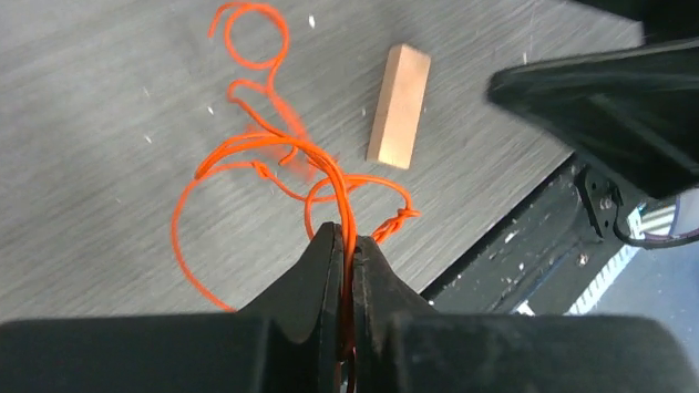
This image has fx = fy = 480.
**Question:** Robot, is the wooden block at (x=408, y=62) under 81 mm from your finger tips?
**Answer:** no

